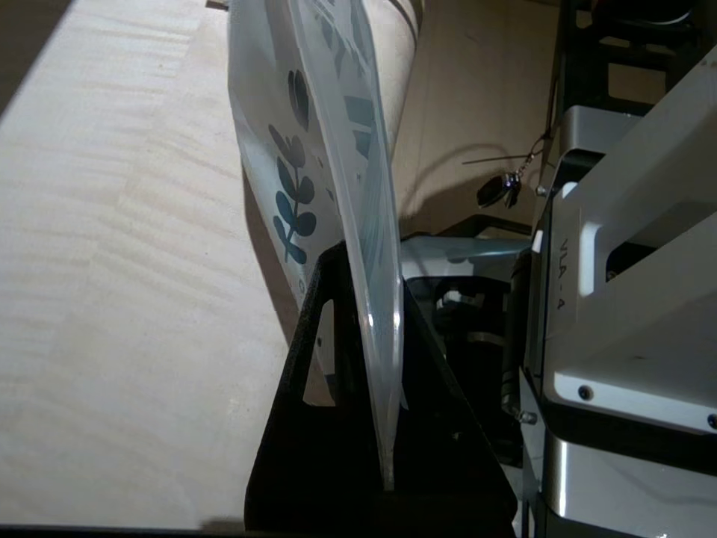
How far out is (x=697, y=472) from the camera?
367 mm

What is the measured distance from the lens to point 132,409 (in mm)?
203

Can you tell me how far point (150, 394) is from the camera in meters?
0.21

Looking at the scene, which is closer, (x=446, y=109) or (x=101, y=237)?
(x=101, y=237)

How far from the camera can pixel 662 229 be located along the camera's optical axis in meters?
0.39

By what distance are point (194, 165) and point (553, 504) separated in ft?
1.07

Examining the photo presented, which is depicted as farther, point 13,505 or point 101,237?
point 101,237

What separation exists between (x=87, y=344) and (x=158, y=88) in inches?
5.84

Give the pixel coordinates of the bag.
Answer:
[318, 112]

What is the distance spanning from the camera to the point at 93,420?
0.20 m

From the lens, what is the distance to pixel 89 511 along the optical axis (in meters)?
0.19

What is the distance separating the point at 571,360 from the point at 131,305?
0.31m

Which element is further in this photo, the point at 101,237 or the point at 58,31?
the point at 58,31

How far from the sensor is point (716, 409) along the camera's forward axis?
38.4 cm

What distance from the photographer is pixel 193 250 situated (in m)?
0.23

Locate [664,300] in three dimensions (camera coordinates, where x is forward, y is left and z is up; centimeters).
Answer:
(28.0, -16.6, -1.7)

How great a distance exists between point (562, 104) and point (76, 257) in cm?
45.9

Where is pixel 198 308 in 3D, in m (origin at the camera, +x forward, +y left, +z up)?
(0.225, 0.076, -0.019)
